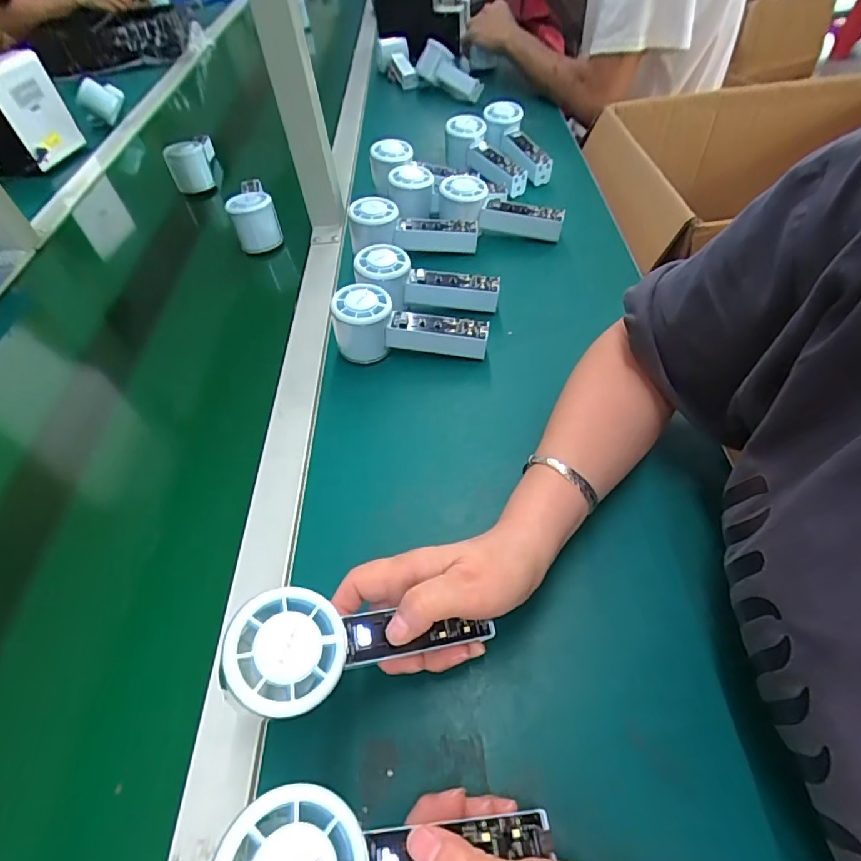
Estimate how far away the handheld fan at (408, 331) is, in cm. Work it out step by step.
Edges: (330, 322), (489, 323)
Actual size ≈ 15.8 cm
Apparent size = √((489 − 330)² + (323 − 322)²) = 159 px
Focal length ≈ 500 px
Distance from the camera = focal length × actual size ÷ apparent size = 500 × 15.8 ÷ 159 = 49.7 cm
